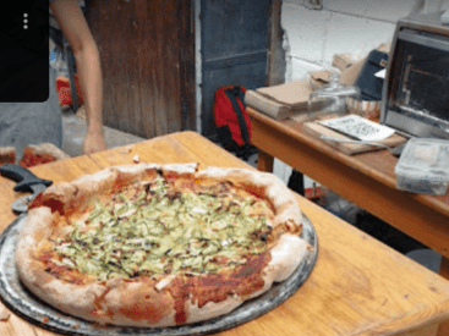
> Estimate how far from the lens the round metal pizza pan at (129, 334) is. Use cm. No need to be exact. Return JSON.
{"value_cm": 95}
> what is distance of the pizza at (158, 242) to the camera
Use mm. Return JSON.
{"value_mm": 1095}
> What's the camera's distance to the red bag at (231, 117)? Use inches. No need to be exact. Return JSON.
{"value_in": 106}
